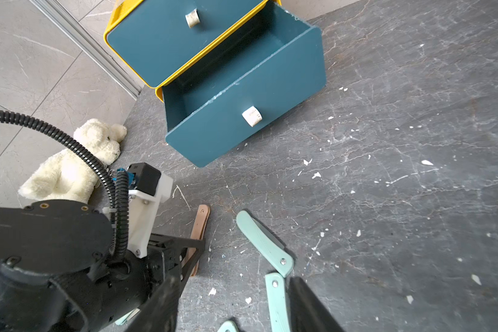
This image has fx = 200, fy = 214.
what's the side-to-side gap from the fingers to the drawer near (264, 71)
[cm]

right 2.9

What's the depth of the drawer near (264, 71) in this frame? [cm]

22.7

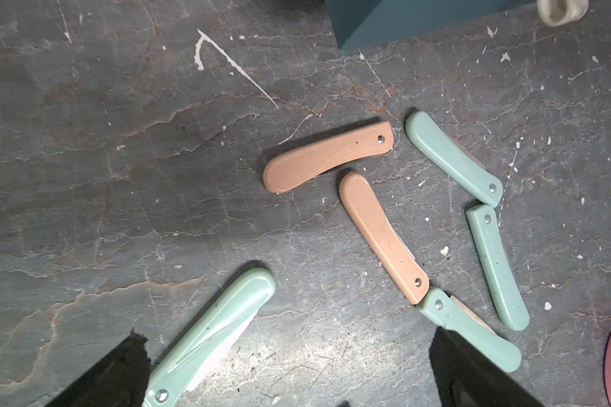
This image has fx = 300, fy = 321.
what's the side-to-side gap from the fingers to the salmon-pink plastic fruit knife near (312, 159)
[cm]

right 1.3

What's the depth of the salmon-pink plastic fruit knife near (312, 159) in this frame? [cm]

19.6

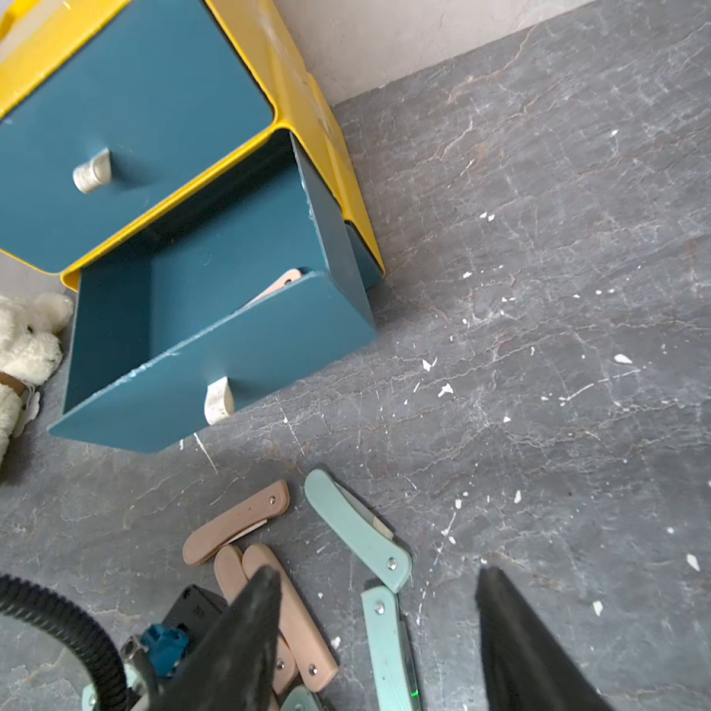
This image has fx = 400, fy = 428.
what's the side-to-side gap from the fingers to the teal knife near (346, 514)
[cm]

left 2.6

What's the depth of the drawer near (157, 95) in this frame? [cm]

19.5

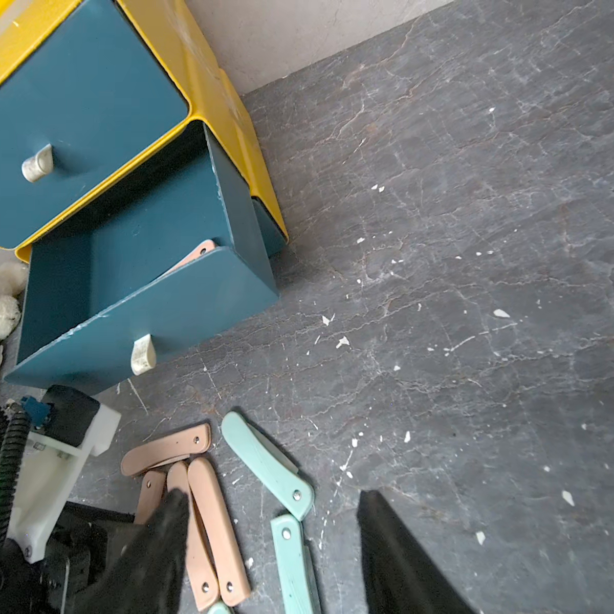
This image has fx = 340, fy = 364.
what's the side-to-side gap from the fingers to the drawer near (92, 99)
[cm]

left 10.8

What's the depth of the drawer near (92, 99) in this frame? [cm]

19.9

